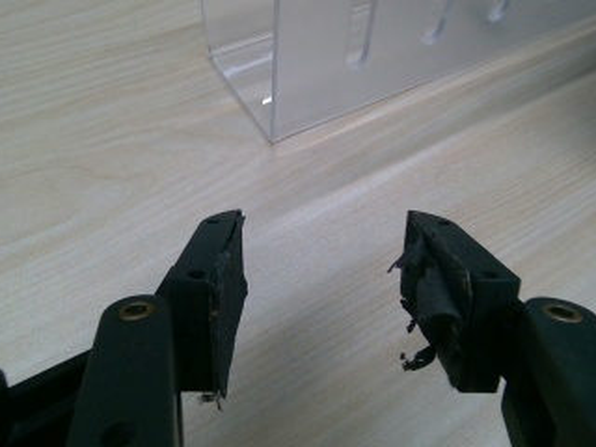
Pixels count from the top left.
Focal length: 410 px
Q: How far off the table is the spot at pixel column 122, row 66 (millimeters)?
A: It's 0 mm up.
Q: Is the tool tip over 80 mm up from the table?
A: No
